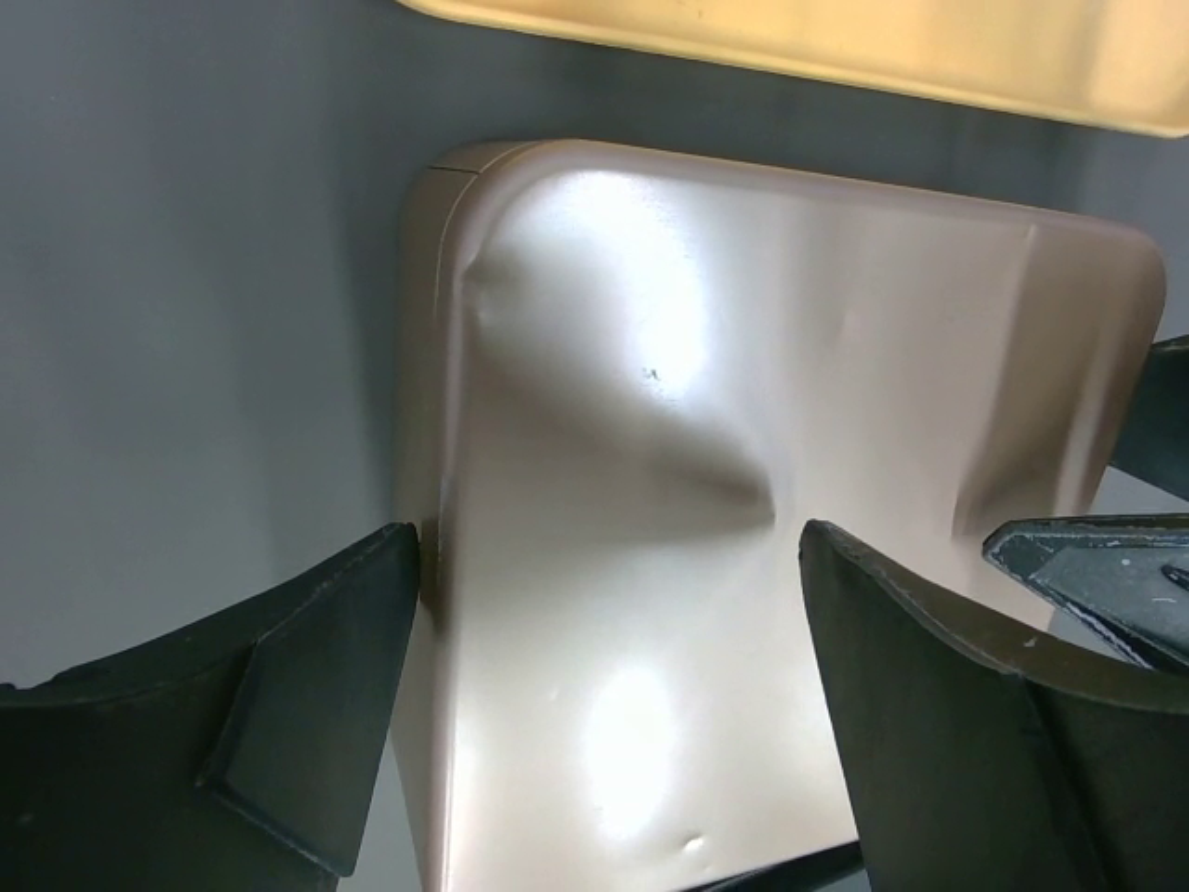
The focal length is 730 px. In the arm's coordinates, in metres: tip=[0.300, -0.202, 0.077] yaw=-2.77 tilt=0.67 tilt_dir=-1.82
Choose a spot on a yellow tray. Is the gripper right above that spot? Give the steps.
Yellow tray: at (1104, 64)
Going straight down, the gripper lands at: (608, 540)
Gap right in the image ≈ 0.198 m
Gap up in the image ≈ 0.106 m
Image right, in the arm's axes = (cos(yaw), sin(yaw)) = (cos(-2.77), sin(-2.77)) = (-0.932, -0.363)
Image up, in the arm's axes = (-sin(yaw), cos(yaw)) = (0.363, -0.932)
Move = gap right * image right + gap up * image up = 0.198 * (-0.932, -0.363) + 0.106 * (0.363, -0.932) = (-0.146, -0.171) m
New position = tip + move = (0.300, -0.202) + (-0.146, -0.171) = (0.154, -0.373) m
Length of the move = sqrt((-0.146)^2 + (-0.171)^2) = 0.225 m
Lined up (within 0.02 m)? 0.225 >= 0.02, so no
